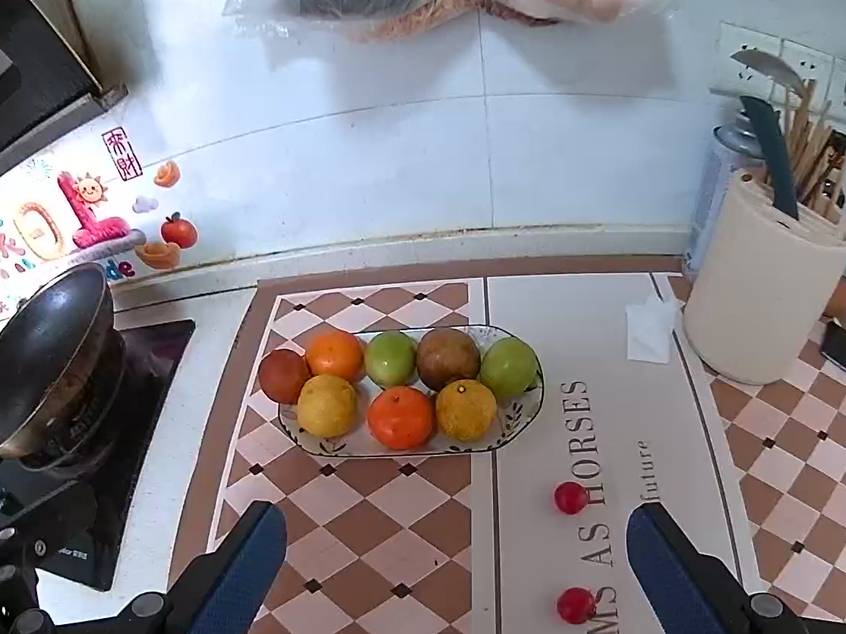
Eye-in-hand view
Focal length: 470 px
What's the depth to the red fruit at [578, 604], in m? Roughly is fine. 0.34 meters
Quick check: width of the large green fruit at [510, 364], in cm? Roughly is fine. 6 centimeters
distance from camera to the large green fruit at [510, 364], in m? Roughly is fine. 0.44 meters
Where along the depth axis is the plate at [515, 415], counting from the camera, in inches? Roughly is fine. 18 inches
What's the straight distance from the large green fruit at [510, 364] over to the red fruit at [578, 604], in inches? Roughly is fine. 9 inches
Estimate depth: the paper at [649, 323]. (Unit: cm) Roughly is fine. 50 centimeters
